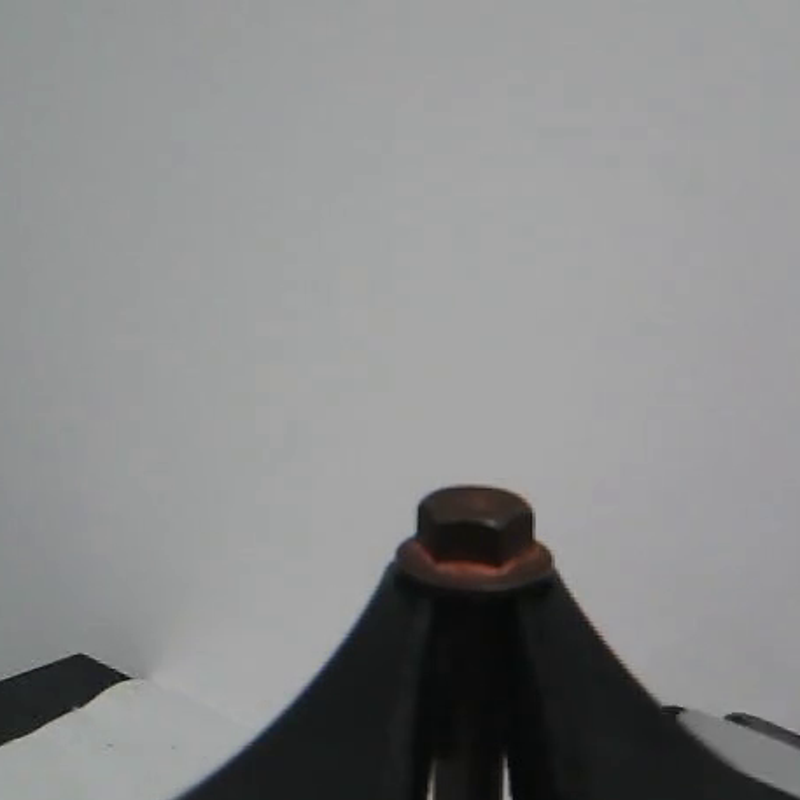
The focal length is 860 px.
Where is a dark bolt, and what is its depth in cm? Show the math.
Location: (464, 524)
Endpoints: (417, 526), (533, 526)
Span in the image = 533 - 417 = 116 px
Real span ≈ 1.5 cm
Distance from the camera = focal length * real span / span in the image = 860 * 1.5 / 116 = 11.1 cm
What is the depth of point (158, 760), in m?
0.732
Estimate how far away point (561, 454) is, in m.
0.682
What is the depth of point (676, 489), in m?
0.653
